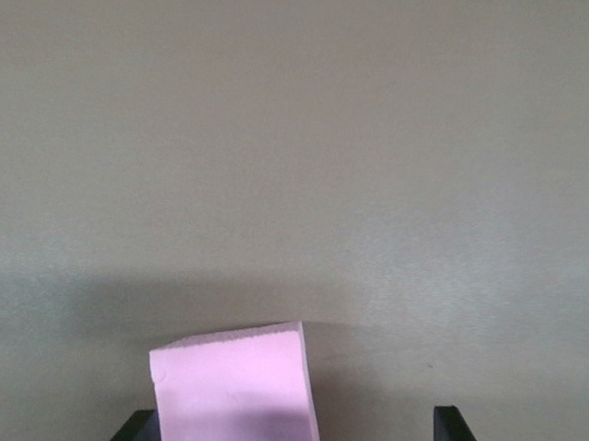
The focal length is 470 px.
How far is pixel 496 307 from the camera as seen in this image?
0.236 meters

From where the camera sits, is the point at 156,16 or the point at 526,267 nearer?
the point at 526,267

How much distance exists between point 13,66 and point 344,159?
0.188 metres

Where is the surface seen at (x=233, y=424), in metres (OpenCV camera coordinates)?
(-0.023, 0.078, 0.175)

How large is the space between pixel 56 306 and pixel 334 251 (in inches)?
5.73

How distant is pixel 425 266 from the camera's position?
0.241 metres

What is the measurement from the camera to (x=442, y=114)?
0.255 m

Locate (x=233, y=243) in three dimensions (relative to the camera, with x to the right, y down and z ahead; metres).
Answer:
(-0.032, 0.013, 0.247)

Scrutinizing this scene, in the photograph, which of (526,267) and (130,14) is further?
(130,14)

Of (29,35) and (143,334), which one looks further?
(29,35)

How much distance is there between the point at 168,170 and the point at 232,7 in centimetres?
10.0

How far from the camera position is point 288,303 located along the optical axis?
241 mm

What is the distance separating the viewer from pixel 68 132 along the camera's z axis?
26.0 cm

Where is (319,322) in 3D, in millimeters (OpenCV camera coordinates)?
(13, 53, 238)

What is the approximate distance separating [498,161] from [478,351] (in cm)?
10.4

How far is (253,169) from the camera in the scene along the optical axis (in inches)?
9.97

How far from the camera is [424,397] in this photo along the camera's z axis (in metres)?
0.230

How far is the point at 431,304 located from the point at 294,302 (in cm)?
7.2

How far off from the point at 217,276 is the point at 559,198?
0.190 metres

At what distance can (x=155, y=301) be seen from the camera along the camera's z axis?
0.243 metres

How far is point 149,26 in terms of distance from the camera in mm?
269
